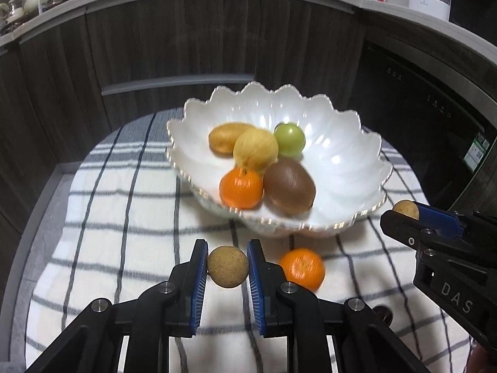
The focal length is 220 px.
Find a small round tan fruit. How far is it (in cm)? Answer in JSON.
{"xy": [228, 267], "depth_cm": 10.2}
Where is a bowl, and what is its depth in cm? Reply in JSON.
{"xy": [341, 156], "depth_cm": 30.1}
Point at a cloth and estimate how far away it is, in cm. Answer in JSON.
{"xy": [134, 221], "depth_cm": 24.1}
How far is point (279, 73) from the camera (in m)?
0.721
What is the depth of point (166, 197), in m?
0.268
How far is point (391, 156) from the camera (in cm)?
34.3
